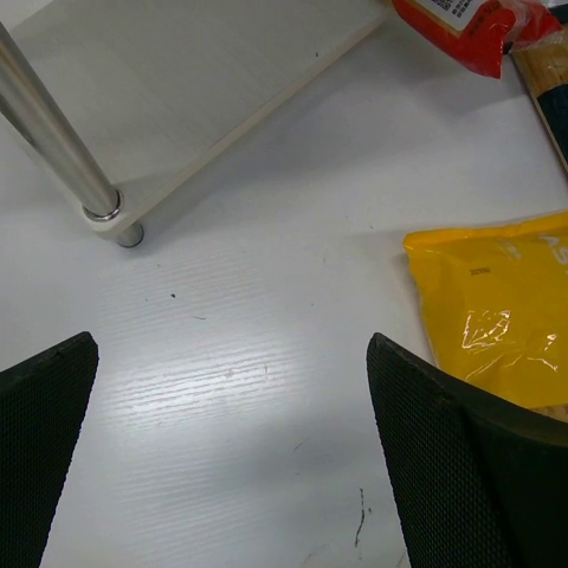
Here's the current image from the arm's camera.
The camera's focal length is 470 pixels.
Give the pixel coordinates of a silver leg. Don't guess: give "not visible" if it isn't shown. (x=23, y=109)
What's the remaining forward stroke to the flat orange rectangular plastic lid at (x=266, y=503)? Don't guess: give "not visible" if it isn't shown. not visible
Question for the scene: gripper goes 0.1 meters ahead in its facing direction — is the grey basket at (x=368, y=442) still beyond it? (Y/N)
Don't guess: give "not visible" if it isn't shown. not visible
